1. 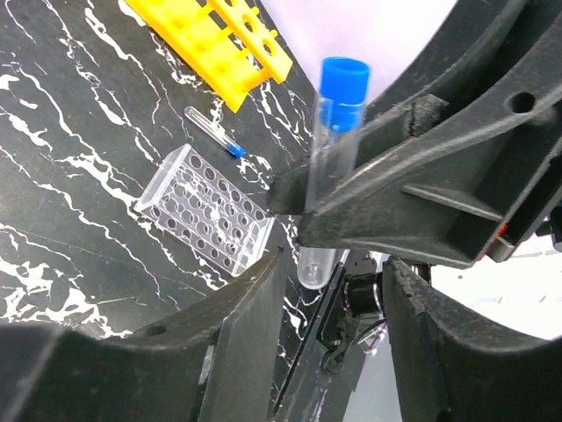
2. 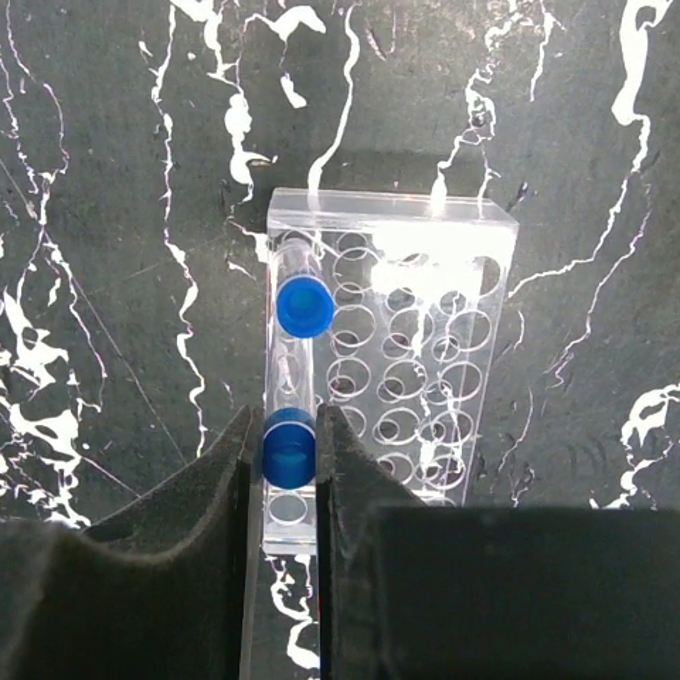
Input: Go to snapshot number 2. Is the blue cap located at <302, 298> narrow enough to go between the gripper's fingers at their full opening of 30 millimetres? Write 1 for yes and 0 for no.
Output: 1
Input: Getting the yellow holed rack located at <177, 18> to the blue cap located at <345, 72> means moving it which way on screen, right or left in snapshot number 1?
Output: right
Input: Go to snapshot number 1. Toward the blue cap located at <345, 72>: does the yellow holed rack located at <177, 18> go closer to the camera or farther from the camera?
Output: closer
